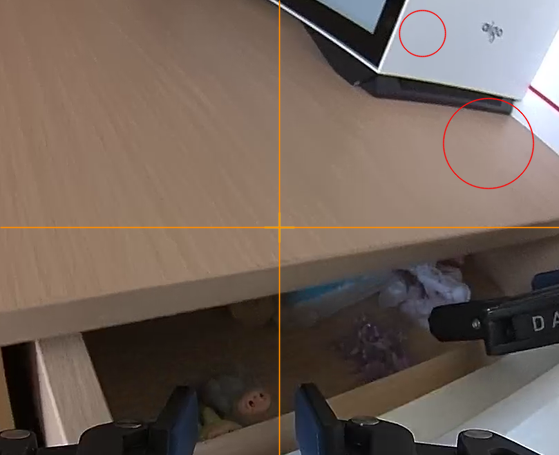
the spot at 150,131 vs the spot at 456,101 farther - the spot at 456,101
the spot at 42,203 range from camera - 0.167 metres
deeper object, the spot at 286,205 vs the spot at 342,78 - the spot at 342,78
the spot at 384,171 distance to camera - 0.268 metres
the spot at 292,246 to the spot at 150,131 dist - 0.086 metres
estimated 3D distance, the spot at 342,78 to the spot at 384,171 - 0.125 metres
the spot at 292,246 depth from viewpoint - 0.193 metres
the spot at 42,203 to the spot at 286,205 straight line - 0.096 metres
